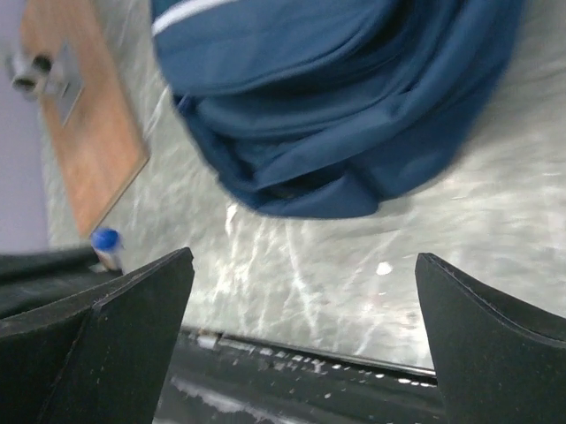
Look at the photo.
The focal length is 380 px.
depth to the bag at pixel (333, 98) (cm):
22.4
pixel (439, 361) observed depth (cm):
11.5
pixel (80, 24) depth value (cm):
58.5
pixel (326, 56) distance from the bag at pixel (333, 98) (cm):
3.7
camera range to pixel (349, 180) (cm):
24.2
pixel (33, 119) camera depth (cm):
78.7
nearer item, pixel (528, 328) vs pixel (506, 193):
pixel (528, 328)
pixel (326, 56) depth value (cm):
19.0
